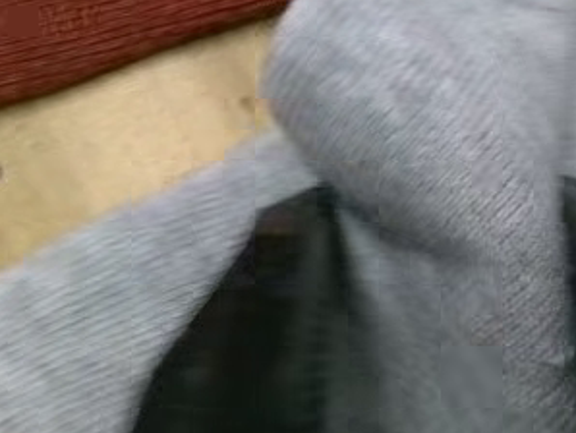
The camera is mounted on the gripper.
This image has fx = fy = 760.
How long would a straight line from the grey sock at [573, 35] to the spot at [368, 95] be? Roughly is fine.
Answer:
~4 cm
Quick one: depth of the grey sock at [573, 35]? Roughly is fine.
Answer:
~10 cm
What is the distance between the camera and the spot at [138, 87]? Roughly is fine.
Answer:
~12 cm
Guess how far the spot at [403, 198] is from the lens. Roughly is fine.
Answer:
~8 cm
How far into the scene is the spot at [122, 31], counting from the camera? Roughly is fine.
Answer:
~12 cm
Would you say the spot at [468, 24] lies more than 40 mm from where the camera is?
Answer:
yes
